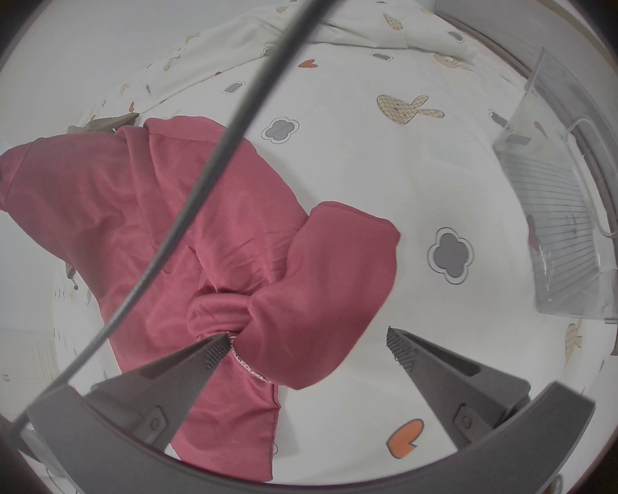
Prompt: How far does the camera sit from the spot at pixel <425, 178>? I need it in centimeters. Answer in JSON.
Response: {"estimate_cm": 14.9}

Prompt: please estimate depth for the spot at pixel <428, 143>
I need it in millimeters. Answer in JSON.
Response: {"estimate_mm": 156}

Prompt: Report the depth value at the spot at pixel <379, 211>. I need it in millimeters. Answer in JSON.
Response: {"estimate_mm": 150}

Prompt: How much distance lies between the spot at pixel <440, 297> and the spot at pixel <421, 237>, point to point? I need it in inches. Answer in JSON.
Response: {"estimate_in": 2.1}

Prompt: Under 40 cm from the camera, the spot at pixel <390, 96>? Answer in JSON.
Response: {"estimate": true}

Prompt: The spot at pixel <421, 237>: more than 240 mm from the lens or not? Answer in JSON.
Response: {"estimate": false}

